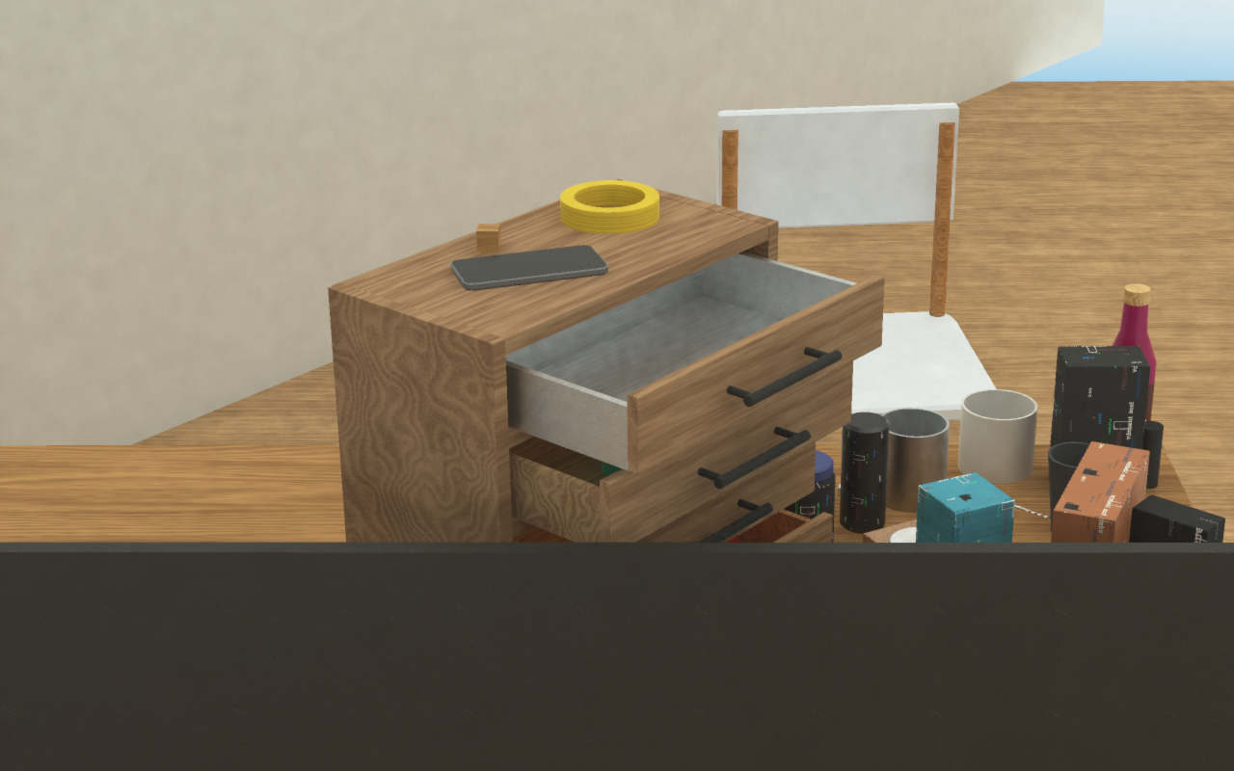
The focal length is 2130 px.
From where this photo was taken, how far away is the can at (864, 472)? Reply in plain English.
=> It's about 2.43 m away.
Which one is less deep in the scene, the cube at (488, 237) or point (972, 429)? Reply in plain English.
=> It looks like the cube at (488, 237) is nearer.
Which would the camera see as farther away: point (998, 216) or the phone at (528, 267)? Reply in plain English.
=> That's point (998, 216).
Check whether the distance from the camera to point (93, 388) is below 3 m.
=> Nope.
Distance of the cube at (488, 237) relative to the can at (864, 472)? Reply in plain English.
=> I get 0.54 m.
